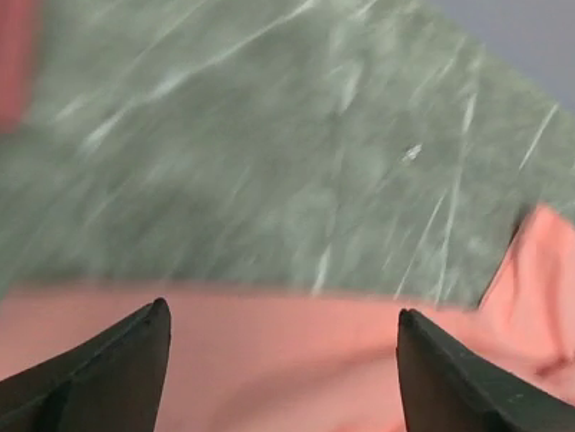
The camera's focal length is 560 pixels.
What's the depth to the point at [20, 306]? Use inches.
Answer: 9.7 inches
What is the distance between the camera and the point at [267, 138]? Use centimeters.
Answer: 30.3 centimeters
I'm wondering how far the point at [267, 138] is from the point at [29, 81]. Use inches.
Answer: 4.6 inches
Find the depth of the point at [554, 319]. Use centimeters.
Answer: 44.0 centimeters
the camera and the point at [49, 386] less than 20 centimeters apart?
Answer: Yes
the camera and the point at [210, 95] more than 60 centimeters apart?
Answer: No
